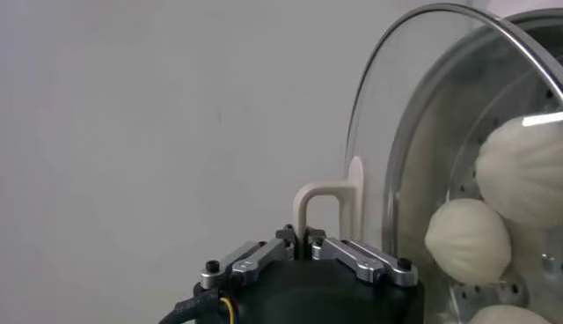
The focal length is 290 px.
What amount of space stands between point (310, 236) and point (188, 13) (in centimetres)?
49.1

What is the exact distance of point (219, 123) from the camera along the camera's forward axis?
0.520 m

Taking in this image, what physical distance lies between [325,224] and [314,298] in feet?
1.307

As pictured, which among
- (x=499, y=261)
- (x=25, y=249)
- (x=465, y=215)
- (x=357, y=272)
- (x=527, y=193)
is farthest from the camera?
(x=25, y=249)

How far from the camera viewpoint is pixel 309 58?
527 millimetres

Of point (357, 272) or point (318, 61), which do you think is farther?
point (318, 61)

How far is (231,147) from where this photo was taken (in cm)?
51.9

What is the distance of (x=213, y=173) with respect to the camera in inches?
20.32

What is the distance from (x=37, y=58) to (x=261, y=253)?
1.962 feet

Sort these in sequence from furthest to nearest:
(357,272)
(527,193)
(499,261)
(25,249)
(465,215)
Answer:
(25,249), (465,215), (499,261), (527,193), (357,272)

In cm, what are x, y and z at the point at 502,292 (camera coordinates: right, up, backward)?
(18.7, -10.9, -24.5)

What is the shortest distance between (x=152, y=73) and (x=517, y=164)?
54.0 centimetres

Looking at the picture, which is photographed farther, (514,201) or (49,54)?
(49,54)

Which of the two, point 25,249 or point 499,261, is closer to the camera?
point 499,261

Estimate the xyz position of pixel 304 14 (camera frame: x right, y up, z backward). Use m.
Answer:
(0.038, 0.276, -0.530)

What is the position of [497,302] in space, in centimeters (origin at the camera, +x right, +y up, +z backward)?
(18.6, -12.0, -25.0)

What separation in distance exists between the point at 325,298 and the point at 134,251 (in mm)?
482

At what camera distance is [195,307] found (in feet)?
0.435

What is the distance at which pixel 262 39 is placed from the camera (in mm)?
527

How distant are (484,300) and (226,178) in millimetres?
396

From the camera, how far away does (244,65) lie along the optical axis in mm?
525

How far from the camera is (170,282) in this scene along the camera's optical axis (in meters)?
0.506

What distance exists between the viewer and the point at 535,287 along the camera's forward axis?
214mm
